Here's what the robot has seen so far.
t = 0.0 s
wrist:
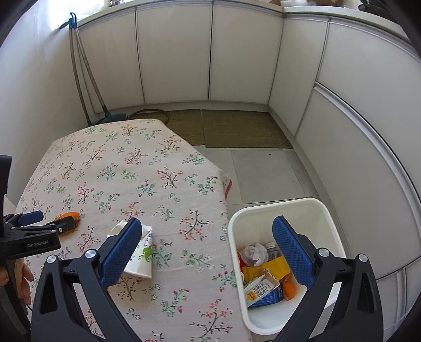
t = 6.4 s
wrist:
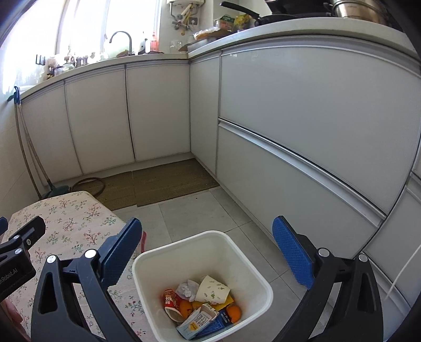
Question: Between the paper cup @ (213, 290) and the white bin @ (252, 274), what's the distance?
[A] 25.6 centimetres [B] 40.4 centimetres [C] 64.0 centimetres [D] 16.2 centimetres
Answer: D

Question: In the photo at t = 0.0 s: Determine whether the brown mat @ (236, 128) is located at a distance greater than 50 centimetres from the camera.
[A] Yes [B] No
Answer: A

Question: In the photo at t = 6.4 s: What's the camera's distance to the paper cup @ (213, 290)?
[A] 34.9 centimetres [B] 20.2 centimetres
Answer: A

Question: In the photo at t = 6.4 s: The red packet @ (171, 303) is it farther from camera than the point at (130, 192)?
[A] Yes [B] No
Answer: B

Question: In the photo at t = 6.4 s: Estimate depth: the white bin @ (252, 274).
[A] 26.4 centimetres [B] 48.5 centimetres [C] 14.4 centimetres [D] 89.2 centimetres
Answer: A

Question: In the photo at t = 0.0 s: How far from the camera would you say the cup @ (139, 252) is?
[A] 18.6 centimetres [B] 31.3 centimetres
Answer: A

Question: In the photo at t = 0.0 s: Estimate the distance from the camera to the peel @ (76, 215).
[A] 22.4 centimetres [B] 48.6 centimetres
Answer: A

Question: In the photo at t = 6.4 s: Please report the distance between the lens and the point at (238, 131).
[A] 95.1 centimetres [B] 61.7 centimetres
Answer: B

